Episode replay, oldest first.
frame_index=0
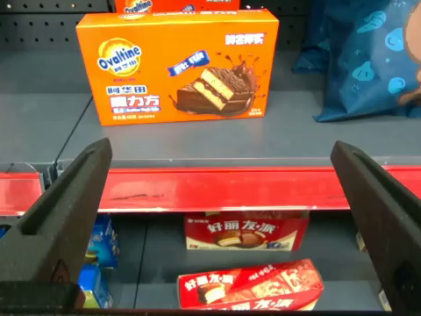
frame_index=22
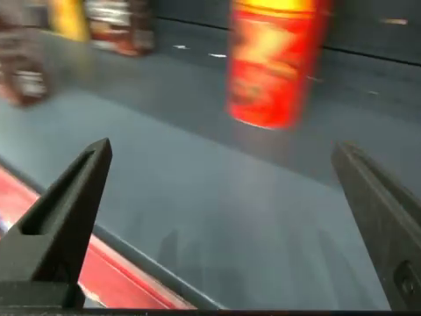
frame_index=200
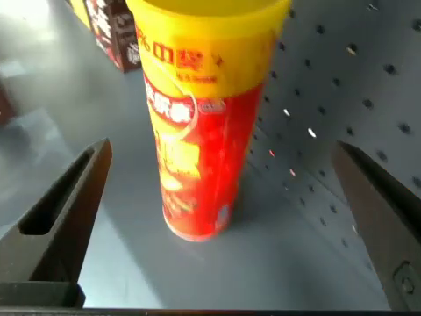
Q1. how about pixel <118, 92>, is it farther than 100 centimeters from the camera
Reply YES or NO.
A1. NO.

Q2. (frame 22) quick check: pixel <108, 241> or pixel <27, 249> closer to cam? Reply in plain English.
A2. Pretty sure it's pixel <27, 249>.

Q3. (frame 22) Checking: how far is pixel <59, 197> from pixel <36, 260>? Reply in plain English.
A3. Just about 2.7 centimeters.

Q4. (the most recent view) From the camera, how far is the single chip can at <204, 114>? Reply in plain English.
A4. 14.7 centimeters or so.

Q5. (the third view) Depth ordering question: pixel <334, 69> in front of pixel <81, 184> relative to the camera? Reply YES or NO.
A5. NO.

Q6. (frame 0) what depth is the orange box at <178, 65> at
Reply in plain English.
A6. Around 27.2 centimeters.

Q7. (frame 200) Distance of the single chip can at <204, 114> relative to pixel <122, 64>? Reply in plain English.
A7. I get 29.8 centimeters.

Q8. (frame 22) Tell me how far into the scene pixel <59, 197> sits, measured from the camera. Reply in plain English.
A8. Pixel <59, 197> sits about 8.9 centimeters away.

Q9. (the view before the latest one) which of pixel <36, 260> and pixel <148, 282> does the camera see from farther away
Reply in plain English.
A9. Probably pixel <148, 282>.

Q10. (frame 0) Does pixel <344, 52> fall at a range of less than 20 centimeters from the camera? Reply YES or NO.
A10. NO.

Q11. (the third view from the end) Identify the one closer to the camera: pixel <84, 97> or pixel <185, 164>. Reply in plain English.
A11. Pixel <185, 164>, by the look of it.

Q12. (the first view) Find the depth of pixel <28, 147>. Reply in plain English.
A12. It's about 27.5 centimeters away.

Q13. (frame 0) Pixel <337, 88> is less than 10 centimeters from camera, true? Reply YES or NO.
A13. NO.

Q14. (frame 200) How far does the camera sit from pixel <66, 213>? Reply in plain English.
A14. Its depth is about 8.1 centimeters.

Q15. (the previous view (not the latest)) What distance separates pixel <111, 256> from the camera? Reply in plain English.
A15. About 20.6 centimeters from the camera.

